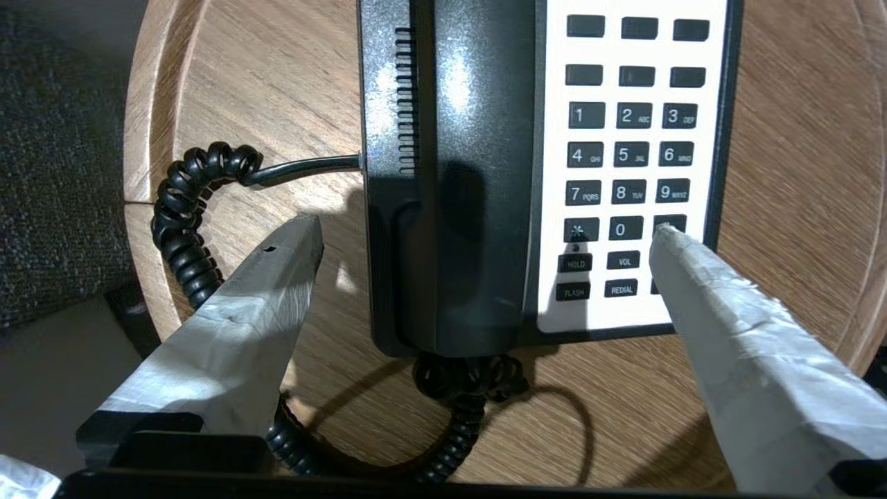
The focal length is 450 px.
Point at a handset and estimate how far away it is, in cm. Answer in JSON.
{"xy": [478, 138], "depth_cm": 14.0}
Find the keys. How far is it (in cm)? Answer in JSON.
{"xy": [628, 155], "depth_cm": 17.3}
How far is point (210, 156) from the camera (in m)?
0.19
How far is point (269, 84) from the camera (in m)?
0.20
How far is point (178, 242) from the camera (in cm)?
19.0
